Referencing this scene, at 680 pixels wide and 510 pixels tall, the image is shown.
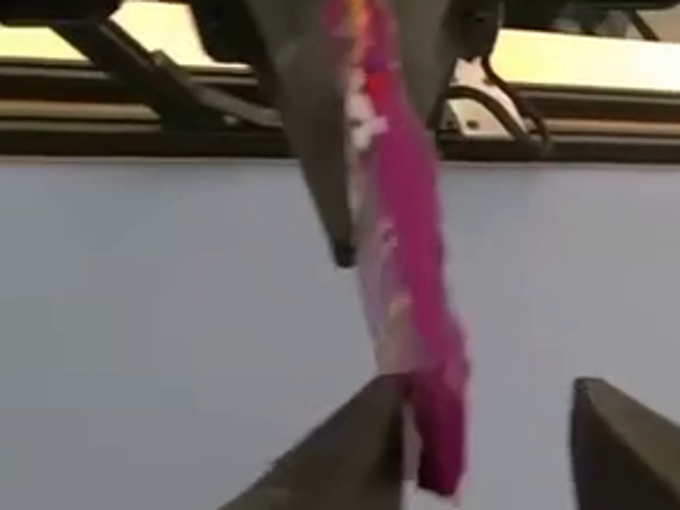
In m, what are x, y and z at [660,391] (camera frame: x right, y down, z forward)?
(0.180, 0.076, 0.399)

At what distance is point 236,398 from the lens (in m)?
0.363

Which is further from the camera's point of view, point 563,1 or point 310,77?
point 563,1

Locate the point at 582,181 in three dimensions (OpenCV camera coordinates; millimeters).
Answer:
(174, -53, 519)

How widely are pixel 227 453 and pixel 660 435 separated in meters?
0.284

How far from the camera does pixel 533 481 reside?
351mm

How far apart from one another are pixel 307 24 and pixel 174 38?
0.440 metres

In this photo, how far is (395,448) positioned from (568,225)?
42.5 cm

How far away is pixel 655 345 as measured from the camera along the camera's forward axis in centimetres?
42.2

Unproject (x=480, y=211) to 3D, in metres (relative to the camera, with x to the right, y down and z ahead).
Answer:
(0.093, -0.029, 0.482)

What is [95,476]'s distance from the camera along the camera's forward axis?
1.076 ft

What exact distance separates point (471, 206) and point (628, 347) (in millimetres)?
135

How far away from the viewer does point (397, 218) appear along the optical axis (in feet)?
0.308

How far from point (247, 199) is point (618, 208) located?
0.254m

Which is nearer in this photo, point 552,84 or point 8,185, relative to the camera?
point 8,185

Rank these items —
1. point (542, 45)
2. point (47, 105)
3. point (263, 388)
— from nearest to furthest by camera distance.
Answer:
point (263, 388) < point (47, 105) < point (542, 45)

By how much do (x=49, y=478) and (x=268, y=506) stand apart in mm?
292

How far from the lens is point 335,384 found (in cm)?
37.6

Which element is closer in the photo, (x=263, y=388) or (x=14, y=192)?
(x=263, y=388)

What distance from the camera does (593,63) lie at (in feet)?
2.060

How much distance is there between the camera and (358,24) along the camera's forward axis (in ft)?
0.317

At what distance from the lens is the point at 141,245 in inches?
16.64

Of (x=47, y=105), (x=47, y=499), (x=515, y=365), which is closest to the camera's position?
(x=47, y=499)
